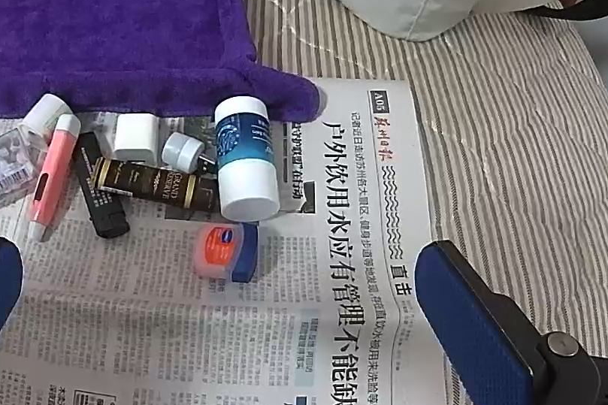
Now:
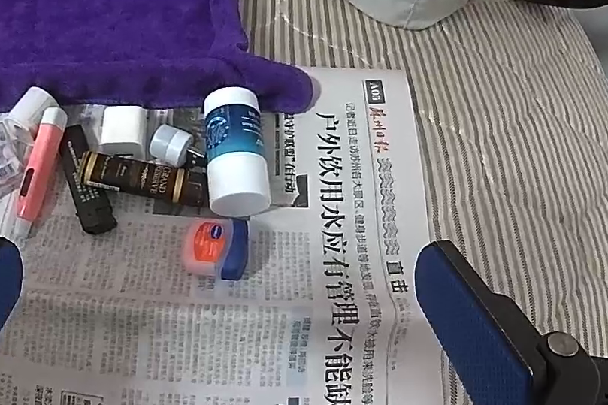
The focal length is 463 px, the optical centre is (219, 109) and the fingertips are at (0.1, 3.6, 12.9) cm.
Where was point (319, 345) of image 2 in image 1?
[326, 345]
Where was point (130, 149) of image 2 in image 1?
[142, 156]
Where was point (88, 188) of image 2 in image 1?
[101, 194]
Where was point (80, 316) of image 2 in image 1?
[94, 317]
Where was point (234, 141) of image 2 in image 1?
[244, 148]
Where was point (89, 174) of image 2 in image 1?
[103, 180]
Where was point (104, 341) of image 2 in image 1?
[117, 342]
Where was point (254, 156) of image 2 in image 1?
[263, 162]
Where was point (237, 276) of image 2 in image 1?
[246, 278]
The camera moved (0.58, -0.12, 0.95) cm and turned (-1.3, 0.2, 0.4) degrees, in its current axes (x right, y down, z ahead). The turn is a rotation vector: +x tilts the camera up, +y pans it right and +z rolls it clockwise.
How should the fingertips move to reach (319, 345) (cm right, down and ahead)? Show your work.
Same point in image 1: (326, 345)
Lens distortion: too large to triangulate
Depth by eye ≈ 22.1 cm
Right of the camera ≈ 5.3 cm
Down from the camera ≈ 12.6 cm
From the fingertips = (right, down, depth) - fingertips = (5.3, 12.6, 22.1) - (0.1, 3.6, 12.9) = (5.2, 9.0, 9.2) cm
Between the fingers? no
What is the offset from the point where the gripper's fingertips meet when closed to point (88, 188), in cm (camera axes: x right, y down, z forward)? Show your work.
Same point in image 1: (101, 194)
Lens distortion: too large to triangulate
Depth by eye ≈ 27.6 cm
Right of the camera ≈ -8.1 cm
Down from the camera ≈ 4.9 cm
From the fingertips = (right, down, depth) - fingertips = (-8.1, 4.9, 27.6) - (0.1, 3.6, 12.9) = (-8.2, 1.3, 14.7) cm
Between the fingers? no
